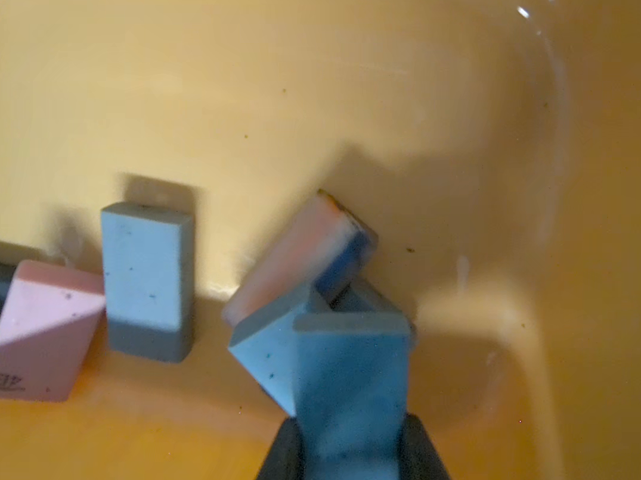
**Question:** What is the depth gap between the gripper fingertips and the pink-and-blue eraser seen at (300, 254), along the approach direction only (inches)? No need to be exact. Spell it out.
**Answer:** one inch

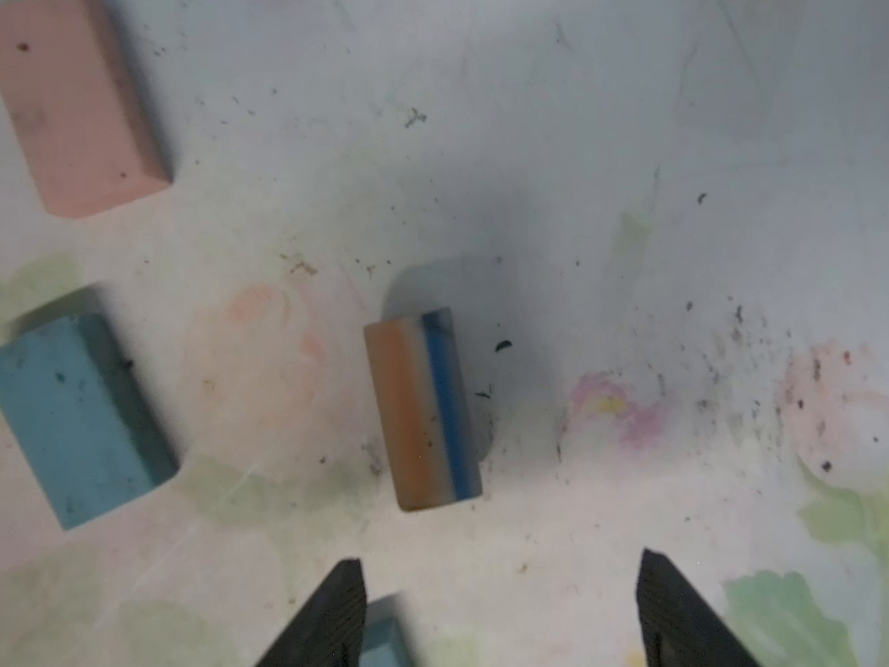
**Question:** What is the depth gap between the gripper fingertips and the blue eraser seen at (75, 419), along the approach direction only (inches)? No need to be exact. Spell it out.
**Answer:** one inch

